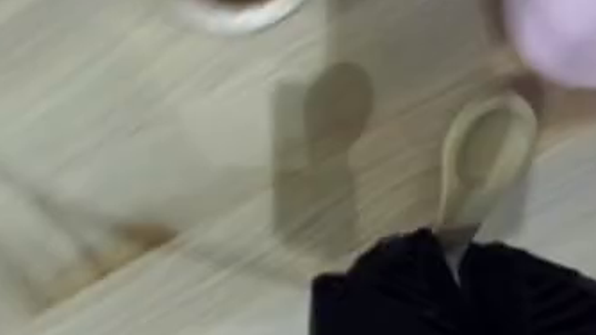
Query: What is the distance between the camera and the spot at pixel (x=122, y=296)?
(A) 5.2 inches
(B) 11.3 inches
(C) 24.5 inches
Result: B
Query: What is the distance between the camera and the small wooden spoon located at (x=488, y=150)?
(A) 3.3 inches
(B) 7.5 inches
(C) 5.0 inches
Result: B
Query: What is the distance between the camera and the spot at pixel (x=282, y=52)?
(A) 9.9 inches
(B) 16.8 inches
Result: A
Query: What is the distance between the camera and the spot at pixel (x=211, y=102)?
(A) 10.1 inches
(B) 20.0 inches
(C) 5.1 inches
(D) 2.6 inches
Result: A
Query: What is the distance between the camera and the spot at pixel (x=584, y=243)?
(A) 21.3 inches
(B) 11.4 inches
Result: B
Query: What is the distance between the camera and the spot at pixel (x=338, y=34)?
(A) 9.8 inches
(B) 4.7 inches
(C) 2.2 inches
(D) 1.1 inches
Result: A
